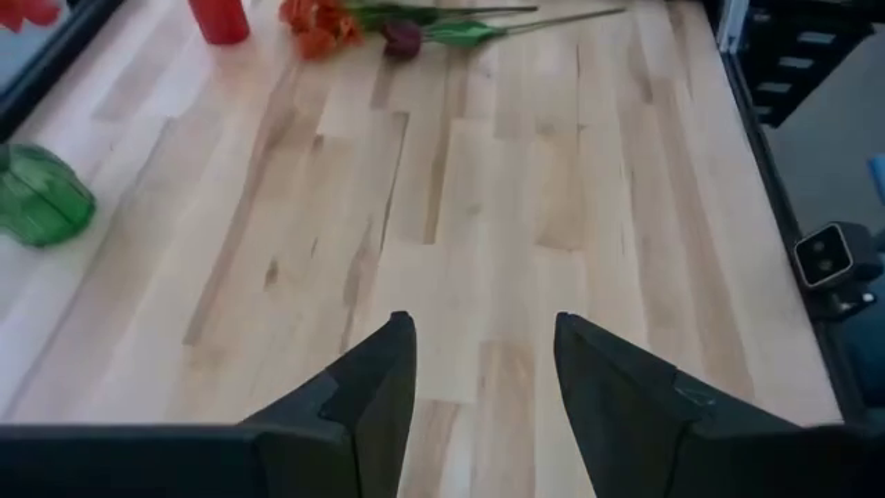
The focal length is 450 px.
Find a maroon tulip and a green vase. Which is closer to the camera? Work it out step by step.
Maroon tulip: pixel (401, 32), depth: about 48.6 cm
Green vase: pixel (47, 202), depth: about 34.1 cm
Compare the depths: 34.1 < 48.6
Answer: green vase
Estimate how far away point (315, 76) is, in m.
0.482
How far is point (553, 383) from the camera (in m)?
0.330
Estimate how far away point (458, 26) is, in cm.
52.8
